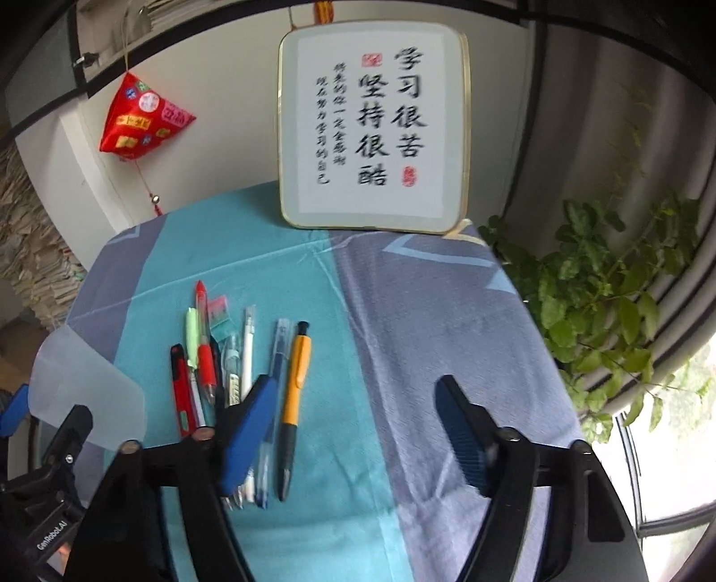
- Is the spot at pixel (496, 171) less than 56 inches away from where the picture was taken?
- Yes
- Compute the depth of the spot at pixel (288, 400) in camera coordinates. Answer in inches.
- Somewhere near 6.8 inches.
- Would you say the spot at pixel (364, 336) is behind the spot at pixel (360, 200), depth-wise, from the camera's view?
- No
- Say the depth of the spot at pixel (364, 100). Answer in inches.
- It's 8.4 inches away.
